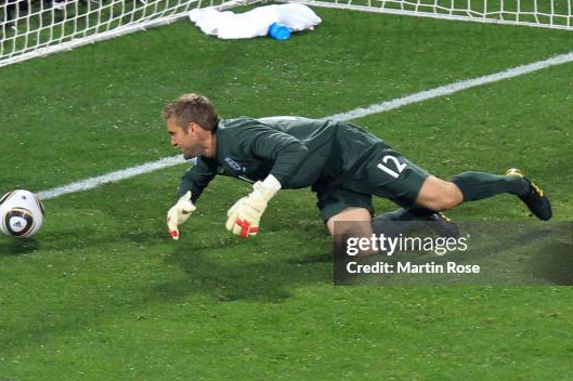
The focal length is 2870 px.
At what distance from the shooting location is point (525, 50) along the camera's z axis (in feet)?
77.1

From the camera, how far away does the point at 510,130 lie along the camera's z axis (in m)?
20.7

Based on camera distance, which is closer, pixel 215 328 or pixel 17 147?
pixel 215 328

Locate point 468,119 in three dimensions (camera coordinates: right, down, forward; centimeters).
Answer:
(134, -52, 2116)

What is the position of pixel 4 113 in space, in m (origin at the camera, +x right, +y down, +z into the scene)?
(-2.17, -0.60, 22.04)

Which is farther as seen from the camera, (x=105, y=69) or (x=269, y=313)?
(x=105, y=69)

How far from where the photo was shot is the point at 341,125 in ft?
56.3

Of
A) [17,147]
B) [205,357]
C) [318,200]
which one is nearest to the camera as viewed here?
[205,357]

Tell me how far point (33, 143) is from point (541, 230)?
4.87 meters

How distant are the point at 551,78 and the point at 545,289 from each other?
6.50 m

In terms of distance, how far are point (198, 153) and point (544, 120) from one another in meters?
4.76

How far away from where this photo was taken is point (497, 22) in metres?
24.0

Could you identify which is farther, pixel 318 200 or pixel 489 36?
pixel 489 36

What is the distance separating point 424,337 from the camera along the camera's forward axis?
15.0 m

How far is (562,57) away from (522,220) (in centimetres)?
530

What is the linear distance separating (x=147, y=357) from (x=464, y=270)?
2527 mm

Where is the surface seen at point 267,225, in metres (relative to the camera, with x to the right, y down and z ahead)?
(-0.12, 0.22, 18.30)

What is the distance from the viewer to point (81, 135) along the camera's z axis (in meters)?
21.2

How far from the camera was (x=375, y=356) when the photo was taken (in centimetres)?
1464

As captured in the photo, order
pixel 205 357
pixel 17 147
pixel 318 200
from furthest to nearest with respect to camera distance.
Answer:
1. pixel 17 147
2. pixel 318 200
3. pixel 205 357

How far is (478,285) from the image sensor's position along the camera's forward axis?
1621 cm

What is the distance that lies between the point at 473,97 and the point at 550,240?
15.5 feet

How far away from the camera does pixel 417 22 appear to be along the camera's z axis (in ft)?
80.2
